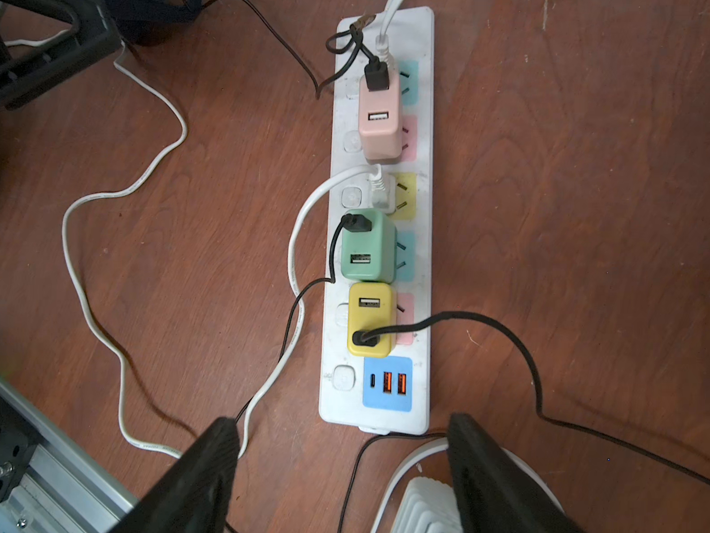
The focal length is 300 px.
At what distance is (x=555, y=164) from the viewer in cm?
23.3

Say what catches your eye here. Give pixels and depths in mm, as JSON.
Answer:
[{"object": "blue USB panel", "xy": [386, 384], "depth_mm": 211}, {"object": "white plug", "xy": [379, 193], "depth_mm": 203}, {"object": "power strip", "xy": [424, 222], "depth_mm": 218}, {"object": "green adapter", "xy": [368, 245], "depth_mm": 175}, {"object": "pink adapter", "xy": [379, 119], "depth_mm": 185}, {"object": "yellow adapter", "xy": [370, 319], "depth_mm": 185}]

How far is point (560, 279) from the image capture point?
22.4cm

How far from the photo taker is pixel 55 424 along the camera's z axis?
29.4cm

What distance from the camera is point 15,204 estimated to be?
1.096 ft

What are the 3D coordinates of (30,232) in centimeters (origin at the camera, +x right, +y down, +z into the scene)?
(-35.9, -3.5, 32.5)

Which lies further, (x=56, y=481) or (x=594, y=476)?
(x=56, y=481)

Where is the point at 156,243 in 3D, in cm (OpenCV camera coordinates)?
(-19.7, -2.2, 29.4)

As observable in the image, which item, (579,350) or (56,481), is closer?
(579,350)

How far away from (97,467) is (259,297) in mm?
220

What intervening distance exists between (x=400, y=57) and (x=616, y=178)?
18.1cm

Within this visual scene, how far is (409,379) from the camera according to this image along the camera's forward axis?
0.21 m

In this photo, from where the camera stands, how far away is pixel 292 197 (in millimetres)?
271

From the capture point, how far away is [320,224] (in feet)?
0.86

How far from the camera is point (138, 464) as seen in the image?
10.75 inches

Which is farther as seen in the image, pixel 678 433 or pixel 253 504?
pixel 253 504

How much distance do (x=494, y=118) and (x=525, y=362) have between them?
17.8 cm

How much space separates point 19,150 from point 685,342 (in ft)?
2.13
